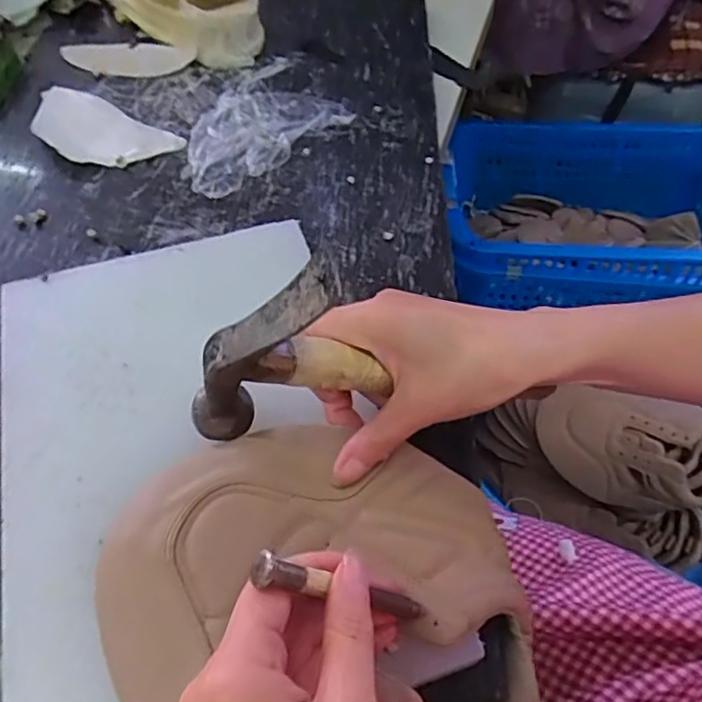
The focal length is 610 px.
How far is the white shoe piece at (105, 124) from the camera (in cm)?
51.3
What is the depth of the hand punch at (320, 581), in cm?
24.0
